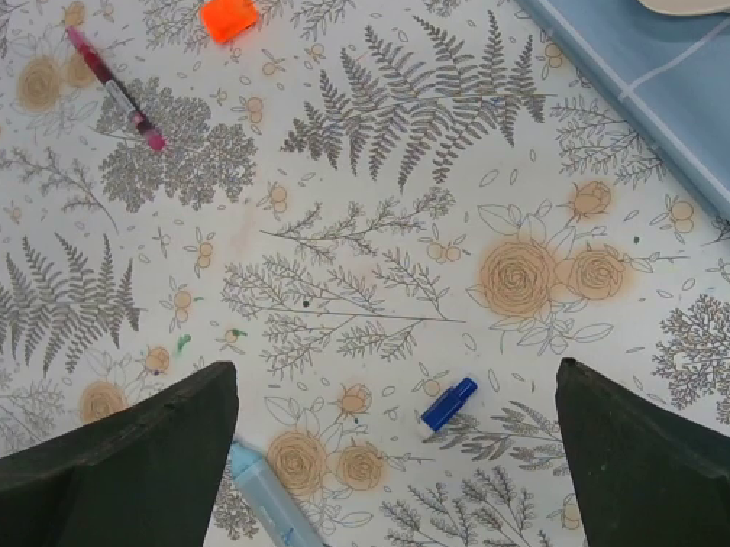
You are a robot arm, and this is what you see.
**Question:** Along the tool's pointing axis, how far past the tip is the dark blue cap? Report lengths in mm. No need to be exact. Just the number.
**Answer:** 75

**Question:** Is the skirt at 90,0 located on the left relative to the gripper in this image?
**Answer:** Not in the image

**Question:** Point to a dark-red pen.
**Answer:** 115,88

